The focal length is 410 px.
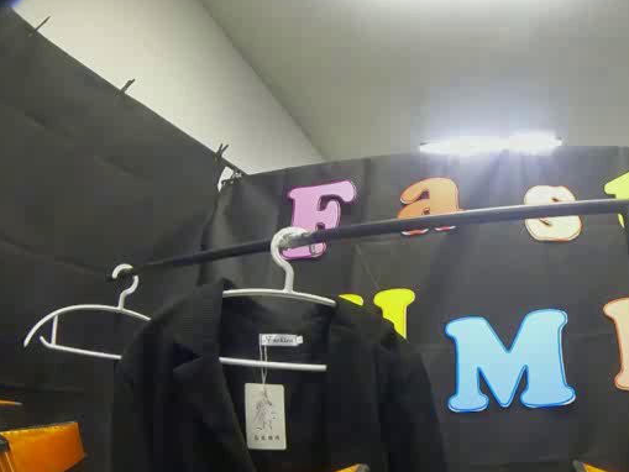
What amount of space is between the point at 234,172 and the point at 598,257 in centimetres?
149.6

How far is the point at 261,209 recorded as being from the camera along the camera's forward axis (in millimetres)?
1533

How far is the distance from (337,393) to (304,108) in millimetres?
2945

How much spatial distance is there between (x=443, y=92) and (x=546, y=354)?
2.346 meters

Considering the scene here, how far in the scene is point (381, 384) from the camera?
45.9 centimetres

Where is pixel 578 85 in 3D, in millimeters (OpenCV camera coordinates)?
(1642, -1288, 2125)

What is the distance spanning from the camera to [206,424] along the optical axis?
1.218 ft

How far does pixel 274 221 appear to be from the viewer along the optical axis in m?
1.474

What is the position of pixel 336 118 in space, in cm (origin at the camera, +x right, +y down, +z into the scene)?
(10.9, -106.8, 309.2)

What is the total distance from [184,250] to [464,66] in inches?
83.54

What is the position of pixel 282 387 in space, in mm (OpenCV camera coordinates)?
(-51, 205, 463)

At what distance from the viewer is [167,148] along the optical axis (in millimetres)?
1484

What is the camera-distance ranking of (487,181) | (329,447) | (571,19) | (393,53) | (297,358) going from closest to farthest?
(329,447), (297,358), (487,181), (571,19), (393,53)

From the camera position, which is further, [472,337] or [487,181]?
[487,181]

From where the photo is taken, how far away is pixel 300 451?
430 mm

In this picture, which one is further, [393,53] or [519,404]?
[393,53]

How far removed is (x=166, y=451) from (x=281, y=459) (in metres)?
0.150

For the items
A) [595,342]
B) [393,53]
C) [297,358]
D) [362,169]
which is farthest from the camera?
[393,53]

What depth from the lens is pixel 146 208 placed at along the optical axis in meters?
1.328

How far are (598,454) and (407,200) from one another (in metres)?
1.055

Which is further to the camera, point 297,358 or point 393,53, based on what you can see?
point 393,53

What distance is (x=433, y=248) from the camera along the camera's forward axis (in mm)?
1157

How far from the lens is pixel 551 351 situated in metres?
0.831
